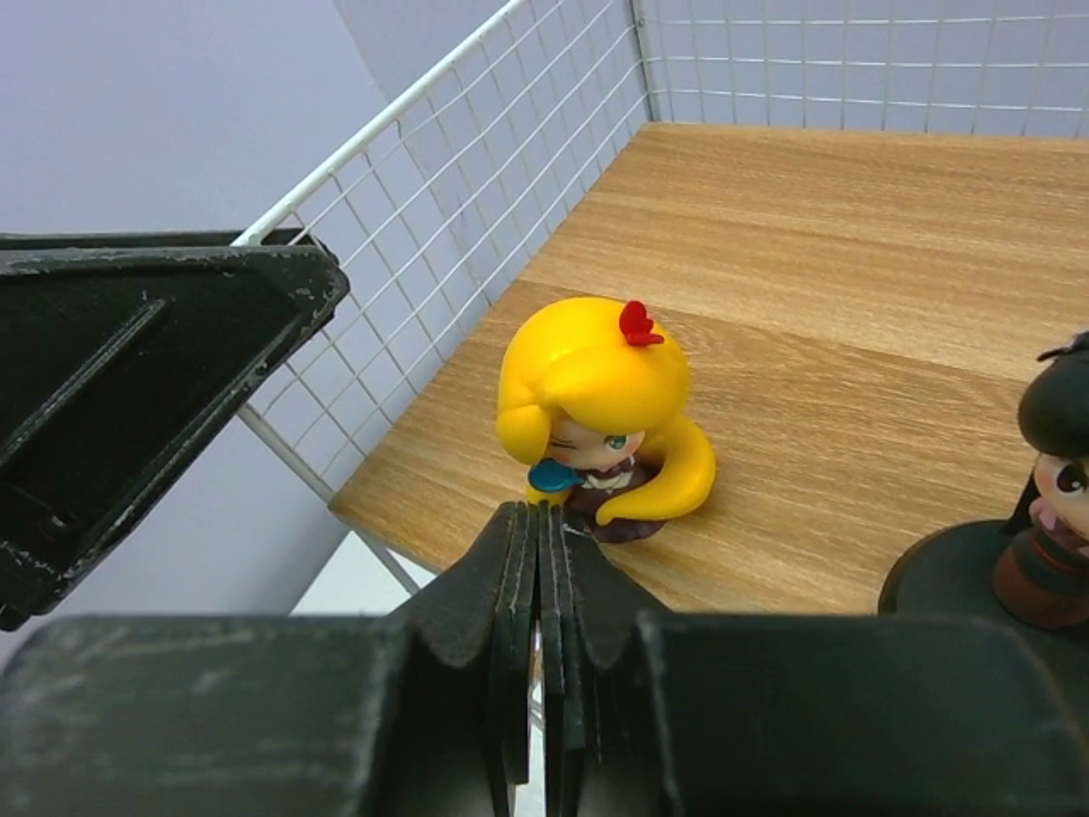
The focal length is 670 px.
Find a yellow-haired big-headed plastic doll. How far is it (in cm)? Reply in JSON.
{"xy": [596, 382], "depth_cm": 11.5}
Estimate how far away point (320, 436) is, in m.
0.173
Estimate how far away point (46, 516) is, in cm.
12.3
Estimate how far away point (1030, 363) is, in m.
0.147
